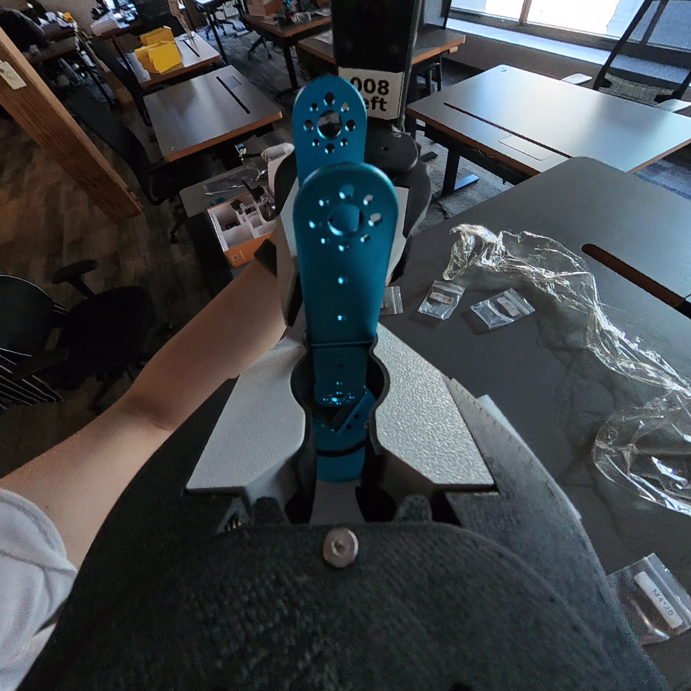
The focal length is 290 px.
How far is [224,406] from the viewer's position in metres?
0.084

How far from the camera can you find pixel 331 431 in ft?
0.580

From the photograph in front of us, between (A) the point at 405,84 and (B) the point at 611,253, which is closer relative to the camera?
(A) the point at 405,84

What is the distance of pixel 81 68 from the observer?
418.7 centimetres

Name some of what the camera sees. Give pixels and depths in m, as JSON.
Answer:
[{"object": "bracket", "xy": [344, 269], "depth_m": 0.091}]

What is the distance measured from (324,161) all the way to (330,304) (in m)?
0.054

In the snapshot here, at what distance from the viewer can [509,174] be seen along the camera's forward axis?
4.596ft

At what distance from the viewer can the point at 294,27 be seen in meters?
2.707

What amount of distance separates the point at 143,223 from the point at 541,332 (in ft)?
11.329

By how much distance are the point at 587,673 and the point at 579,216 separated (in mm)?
534

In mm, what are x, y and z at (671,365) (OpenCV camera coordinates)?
(325, 20, 289)

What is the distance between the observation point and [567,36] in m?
2.640

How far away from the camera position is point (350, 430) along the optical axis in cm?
18.1

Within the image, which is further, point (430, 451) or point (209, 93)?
point (209, 93)

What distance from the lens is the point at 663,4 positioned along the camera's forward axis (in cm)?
148.4

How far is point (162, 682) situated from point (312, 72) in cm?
425.8

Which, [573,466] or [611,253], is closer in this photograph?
[573,466]

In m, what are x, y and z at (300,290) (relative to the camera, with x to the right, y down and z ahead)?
(-0.022, -0.026, 0.140)
